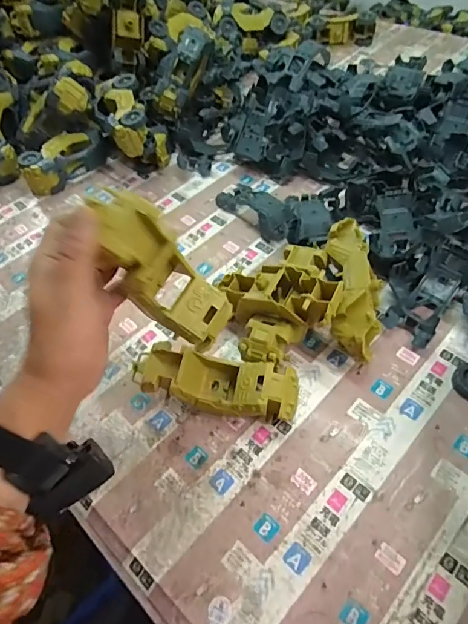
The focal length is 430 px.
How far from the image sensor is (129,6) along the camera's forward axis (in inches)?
32.40

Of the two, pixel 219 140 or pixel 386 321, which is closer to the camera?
pixel 386 321

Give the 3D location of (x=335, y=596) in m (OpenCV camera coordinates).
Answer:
(0.086, 0.239, 0.367)

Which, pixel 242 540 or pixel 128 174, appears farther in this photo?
pixel 128 174

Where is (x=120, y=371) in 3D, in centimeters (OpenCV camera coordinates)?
(-13.7, 7.1, 52.3)

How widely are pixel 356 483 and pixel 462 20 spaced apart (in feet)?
4.577

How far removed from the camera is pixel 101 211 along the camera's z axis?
0.292m

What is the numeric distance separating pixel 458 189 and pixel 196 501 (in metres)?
0.497

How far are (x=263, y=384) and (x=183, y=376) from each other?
0.270ft

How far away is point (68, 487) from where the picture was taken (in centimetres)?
32.6

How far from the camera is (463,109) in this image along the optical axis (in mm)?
696

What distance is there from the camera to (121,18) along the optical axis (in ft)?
2.679

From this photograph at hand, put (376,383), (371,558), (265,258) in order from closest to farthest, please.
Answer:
(371,558), (376,383), (265,258)

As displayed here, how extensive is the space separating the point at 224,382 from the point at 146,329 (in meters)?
0.136

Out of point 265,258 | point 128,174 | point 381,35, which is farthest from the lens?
point 381,35

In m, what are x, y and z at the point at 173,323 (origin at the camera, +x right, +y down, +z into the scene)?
(-0.052, 0.010, 0.378)

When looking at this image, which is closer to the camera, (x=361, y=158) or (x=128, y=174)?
(x=361, y=158)

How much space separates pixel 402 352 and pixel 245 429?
0.203 metres

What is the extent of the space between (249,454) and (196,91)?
2.177 feet

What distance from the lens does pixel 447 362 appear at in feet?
1.606

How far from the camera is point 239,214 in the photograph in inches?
26.72

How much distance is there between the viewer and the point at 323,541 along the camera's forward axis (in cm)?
39.2

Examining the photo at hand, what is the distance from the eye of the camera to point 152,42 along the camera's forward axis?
840mm
